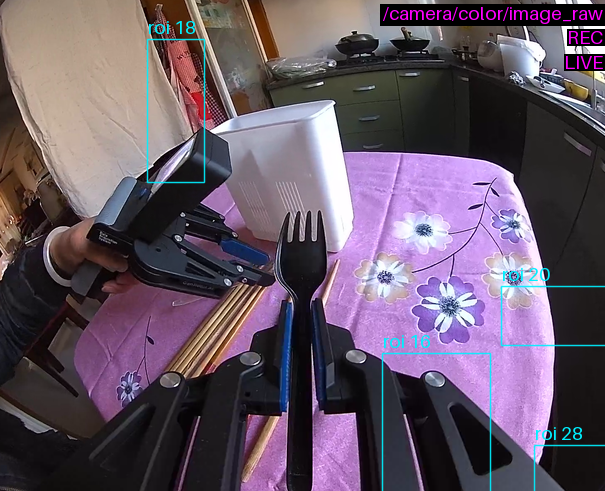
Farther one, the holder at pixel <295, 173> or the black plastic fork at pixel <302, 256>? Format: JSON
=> {"value": "holder"}
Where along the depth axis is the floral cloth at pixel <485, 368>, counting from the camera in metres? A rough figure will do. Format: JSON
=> {"value_m": 0.15}
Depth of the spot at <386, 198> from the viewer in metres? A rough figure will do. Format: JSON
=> {"value_m": 0.34}
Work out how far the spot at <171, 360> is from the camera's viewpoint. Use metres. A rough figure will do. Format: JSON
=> {"value_m": 0.23}
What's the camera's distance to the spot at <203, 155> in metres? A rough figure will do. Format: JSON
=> {"value_m": 0.14}
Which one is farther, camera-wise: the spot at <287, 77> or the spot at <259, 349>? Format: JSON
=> {"value": "spot at <287, 77>"}
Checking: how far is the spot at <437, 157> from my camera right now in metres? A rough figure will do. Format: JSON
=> {"value_m": 0.40}
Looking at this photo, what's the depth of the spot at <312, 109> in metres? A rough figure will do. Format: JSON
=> {"value_m": 0.23}
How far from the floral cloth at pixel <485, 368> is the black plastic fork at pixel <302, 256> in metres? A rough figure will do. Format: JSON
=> {"value_m": 0.18}
